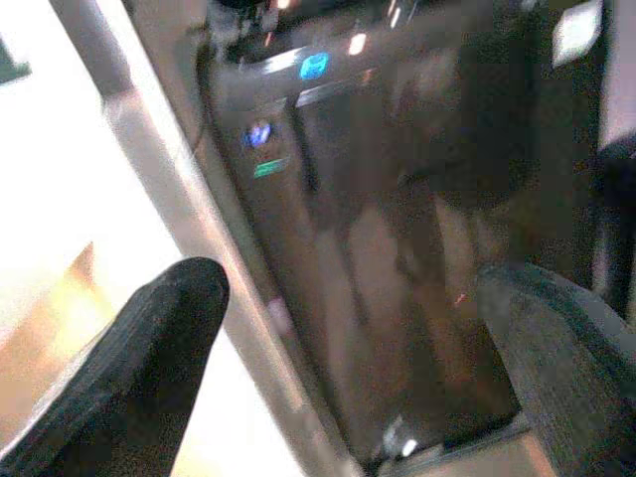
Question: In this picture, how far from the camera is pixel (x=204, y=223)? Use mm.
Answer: Approx. 473 mm

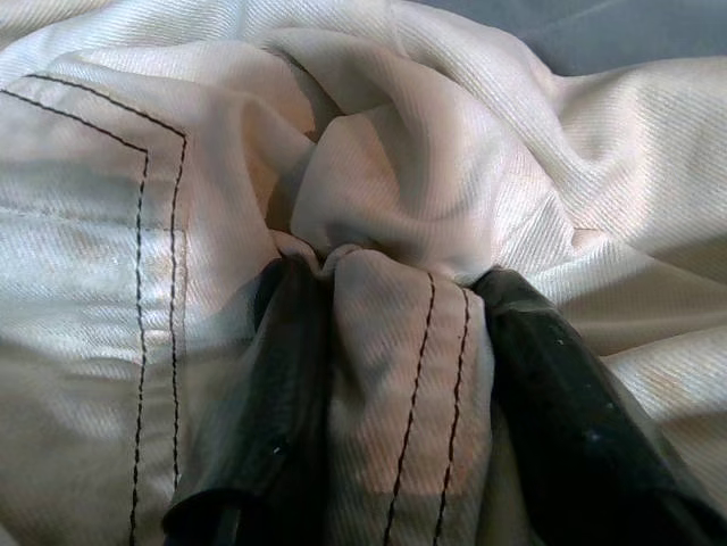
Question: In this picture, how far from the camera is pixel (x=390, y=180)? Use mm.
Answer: Approx. 89 mm

